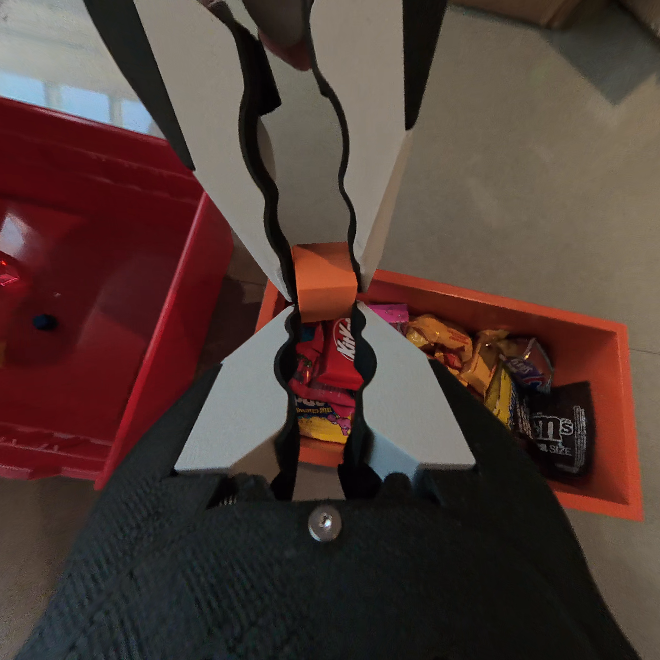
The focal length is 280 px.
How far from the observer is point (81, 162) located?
0.218m

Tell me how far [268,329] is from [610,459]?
0.781ft

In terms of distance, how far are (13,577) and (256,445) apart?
0.302 metres

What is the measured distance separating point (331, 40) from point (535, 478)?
121mm

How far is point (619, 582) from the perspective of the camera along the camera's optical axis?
0.253m

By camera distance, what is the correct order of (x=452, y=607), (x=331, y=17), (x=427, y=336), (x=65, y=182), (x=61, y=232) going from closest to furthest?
1. (x=452, y=607)
2. (x=331, y=17)
3. (x=427, y=336)
4. (x=65, y=182)
5. (x=61, y=232)

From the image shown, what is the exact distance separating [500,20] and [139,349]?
0.661m

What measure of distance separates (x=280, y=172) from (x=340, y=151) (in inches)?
3.05

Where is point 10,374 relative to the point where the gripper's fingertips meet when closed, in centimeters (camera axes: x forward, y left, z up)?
(8.0, 26.7, -5.0)

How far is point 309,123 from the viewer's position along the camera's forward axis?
33.1 cm

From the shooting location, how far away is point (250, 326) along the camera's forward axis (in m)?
0.269

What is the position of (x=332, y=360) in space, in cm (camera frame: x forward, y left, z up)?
(20.4, -0.2, -2.2)

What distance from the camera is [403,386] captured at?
84 millimetres

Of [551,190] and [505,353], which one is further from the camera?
[551,190]

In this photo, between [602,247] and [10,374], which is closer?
[10,374]

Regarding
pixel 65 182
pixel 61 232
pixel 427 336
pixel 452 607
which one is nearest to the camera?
pixel 452 607

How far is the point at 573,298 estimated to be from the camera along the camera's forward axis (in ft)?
1.043

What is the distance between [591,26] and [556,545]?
2.433 ft

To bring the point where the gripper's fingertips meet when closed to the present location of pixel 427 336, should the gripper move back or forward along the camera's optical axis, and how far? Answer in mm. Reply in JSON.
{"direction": "forward", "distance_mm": 62}

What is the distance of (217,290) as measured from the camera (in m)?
0.264

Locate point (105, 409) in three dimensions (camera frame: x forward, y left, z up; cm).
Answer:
(23.6, 19.2, -6.8)

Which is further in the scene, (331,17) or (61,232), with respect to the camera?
(61,232)

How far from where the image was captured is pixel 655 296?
33.1 centimetres

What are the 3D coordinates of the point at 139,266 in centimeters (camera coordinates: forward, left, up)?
(26.7, 18.3, 6.1)

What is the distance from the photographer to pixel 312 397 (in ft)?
0.663

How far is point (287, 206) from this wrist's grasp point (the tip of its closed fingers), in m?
0.199

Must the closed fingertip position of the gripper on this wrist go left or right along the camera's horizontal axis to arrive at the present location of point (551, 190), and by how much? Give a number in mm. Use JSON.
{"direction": "right", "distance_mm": 282}
